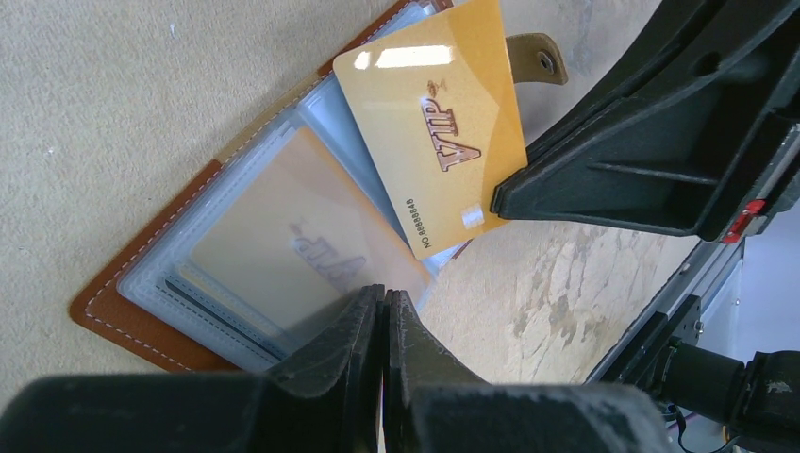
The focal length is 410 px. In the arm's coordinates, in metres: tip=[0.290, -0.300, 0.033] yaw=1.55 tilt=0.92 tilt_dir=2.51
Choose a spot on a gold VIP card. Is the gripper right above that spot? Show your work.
Gold VIP card: pixel (425, 82)
Where the gripper would land: (350, 281)
Gap right in the image ≈ 0.004 m
Gap up in the image ≈ 0.074 m
Image right, in the arm's axes = (cos(yaw), sin(yaw)) = (cos(1.55), sin(1.55)) = (0.021, 1.000)
Image up, in the arm's axes = (-sin(yaw), cos(yaw)) = (-1.000, 0.021)
Move = gap right × image right + gap up × image up = 0.004 × (0.021, 1.000) + 0.074 × (-1.000, 0.021) = (-0.074, 0.006) m
Goal = tip + move = (0.290, -0.300) + (-0.074, 0.006) = (0.216, -0.294) m
Distance to move = √((-0.074)² + 0.006²) = 0.074 m
Lined up (within 0.02 m)? 0.074 ≥ 0.02, so no
